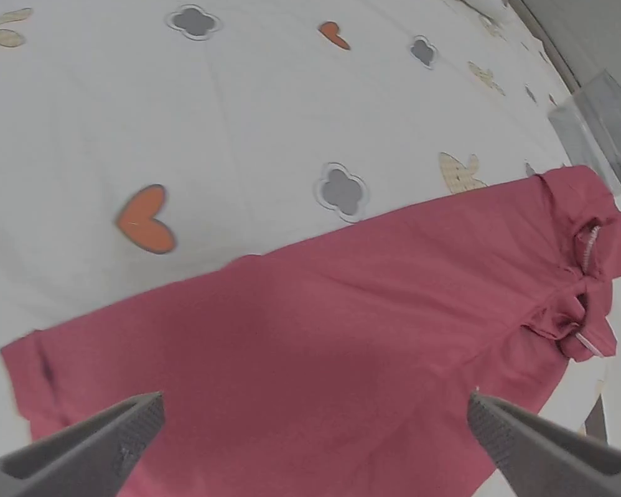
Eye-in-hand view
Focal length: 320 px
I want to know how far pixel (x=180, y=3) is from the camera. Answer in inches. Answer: 9.1
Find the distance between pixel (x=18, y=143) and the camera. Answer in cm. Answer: 14.8
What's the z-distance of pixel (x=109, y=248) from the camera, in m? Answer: 0.161
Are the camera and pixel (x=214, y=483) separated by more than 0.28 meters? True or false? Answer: False
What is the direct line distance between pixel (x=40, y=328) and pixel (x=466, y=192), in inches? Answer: 13.8
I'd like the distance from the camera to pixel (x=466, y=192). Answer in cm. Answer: 30.0
